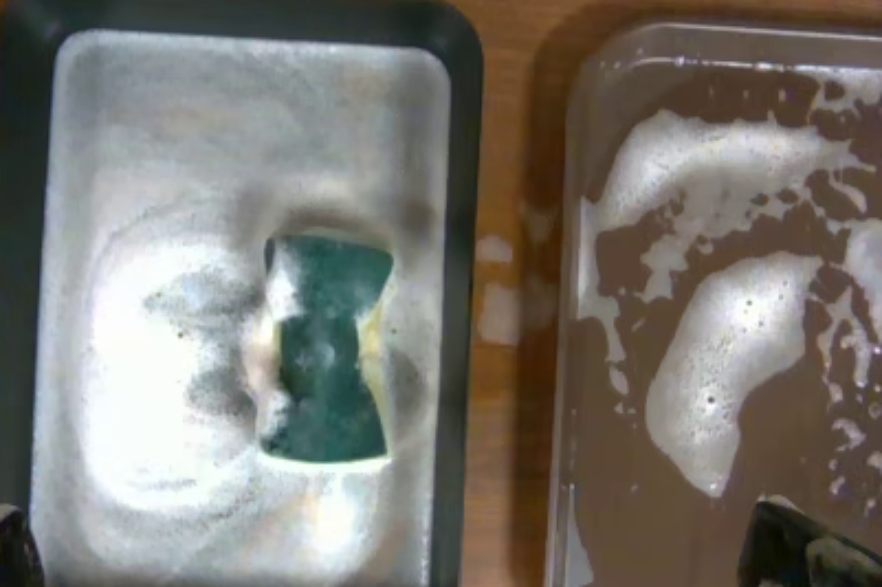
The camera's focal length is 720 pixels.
Say whether the arm needs to shift left or right to align with the sponge seen at (328, 425).
Left
How far in front of the end effector tip, along its axis, is the sponge seen at (328, 425)?
Approx. 15.8 centimeters
Work out how far left or right the white foam seen at (737, 339) is from the claw.
Right 15.6 centimeters
How far away along the pointing direction is the white foam seen at (737, 339) from the gripper fingertips?
Approx. 21.0 centimeters
